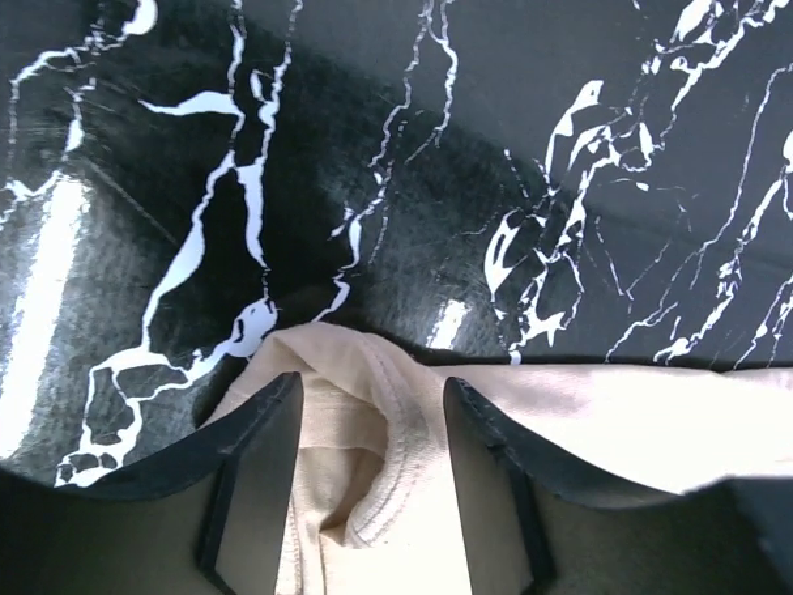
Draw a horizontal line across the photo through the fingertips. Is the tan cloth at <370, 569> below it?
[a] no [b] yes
[b]
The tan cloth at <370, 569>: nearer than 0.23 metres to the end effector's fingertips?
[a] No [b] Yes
[b]
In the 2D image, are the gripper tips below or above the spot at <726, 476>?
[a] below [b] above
[b]
